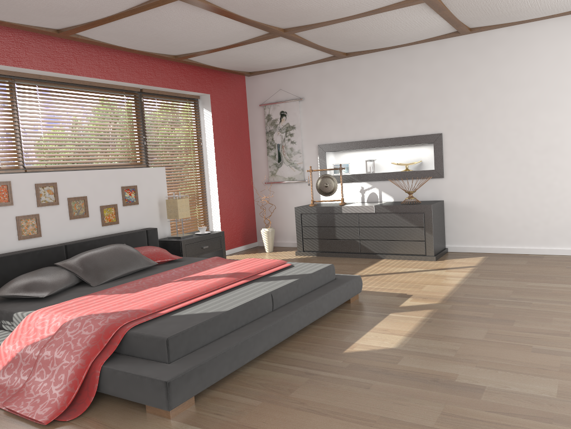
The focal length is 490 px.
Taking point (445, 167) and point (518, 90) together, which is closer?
point (518, 90)

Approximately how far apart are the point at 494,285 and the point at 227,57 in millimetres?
3580

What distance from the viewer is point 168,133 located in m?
5.94

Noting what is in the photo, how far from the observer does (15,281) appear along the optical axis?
11.3 ft

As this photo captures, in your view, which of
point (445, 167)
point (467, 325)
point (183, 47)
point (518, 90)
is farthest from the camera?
point (445, 167)

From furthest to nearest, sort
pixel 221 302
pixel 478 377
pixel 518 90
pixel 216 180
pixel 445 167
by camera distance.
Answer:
pixel 216 180, pixel 445 167, pixel 518 90, pixel 221 302, pixel 478 377

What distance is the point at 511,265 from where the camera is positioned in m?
4.83

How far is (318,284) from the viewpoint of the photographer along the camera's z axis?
3.72 m

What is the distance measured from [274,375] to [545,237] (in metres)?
3.87

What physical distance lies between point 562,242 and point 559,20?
2231 mm

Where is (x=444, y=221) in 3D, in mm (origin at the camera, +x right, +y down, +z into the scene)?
(1820, 80, 5672)

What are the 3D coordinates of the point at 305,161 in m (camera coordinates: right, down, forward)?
(0.27, -0.71, 6.63)

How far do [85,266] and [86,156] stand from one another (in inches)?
66.0

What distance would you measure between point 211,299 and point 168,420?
3.15 ft

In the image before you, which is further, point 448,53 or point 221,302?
point 448,53

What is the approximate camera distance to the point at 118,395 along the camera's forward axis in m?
2.38

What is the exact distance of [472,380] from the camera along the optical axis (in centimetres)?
241

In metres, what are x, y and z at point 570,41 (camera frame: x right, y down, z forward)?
(2.83, -1.72, 4.91)

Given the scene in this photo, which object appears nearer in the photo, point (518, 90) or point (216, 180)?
point (518, 90)

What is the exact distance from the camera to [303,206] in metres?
6.19

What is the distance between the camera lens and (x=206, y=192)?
6556mm

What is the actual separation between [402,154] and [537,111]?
5.22 feet

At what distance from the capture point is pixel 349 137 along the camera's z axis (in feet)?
20.5
